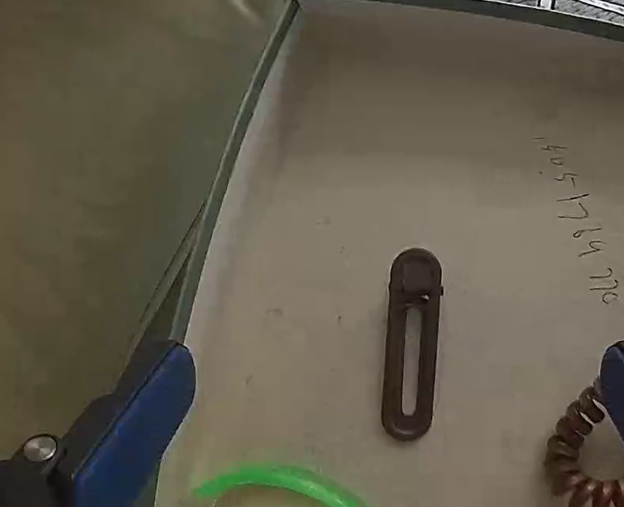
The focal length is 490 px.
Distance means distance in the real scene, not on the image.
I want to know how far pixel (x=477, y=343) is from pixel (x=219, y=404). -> approx 0.085 meters
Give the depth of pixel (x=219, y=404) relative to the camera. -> It's roughly 0.156 meters from the lens.
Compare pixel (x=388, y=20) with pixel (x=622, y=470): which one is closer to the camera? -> Pixel (x=622, y=470) is the nearer one.
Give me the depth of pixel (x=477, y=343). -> Roughly 0.146 meters.
